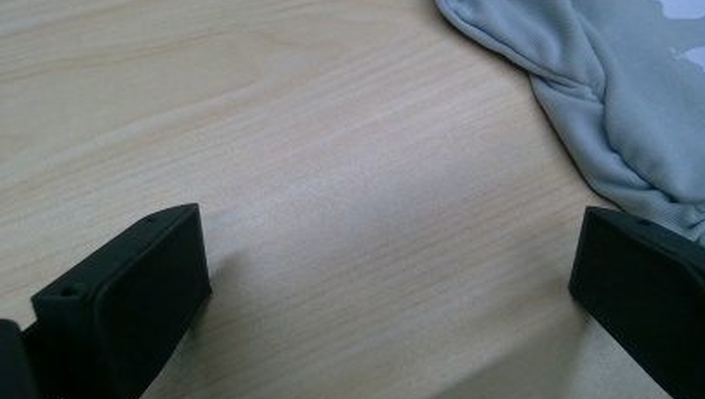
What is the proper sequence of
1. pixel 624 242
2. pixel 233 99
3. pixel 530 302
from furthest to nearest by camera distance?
pixel 233 99, pixel 530 302, pixel 624 242

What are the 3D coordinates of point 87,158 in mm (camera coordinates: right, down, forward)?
(-81, -12, 114)

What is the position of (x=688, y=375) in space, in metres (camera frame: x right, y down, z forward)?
(0.054, 0.028, 0.060)

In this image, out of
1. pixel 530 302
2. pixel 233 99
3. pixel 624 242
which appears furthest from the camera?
pixel 233 99

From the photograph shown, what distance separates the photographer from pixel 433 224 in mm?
104

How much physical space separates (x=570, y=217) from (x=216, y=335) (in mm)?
99

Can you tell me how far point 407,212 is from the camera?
0.347 ft

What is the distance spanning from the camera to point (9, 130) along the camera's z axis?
11.9 cm

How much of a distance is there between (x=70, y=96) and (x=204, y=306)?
89 mm

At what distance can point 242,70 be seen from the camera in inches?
5.08

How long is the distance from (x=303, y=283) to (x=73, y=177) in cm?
7.7

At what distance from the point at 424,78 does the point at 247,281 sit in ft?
0.281

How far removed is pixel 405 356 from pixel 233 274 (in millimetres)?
48

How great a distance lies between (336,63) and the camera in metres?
0.130

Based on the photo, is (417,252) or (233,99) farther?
(233,99)

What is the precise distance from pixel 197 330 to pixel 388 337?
47 mm

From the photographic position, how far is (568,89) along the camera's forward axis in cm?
11.4

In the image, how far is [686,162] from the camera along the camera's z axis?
100mm

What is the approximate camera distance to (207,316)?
0.094 metres

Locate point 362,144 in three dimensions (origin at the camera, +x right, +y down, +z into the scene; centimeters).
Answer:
(0.3, -1.7, 11.5)

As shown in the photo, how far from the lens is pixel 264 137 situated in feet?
0.383

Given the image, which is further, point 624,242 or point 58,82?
point 58,82

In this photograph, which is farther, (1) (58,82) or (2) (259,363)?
(1) (58,82)
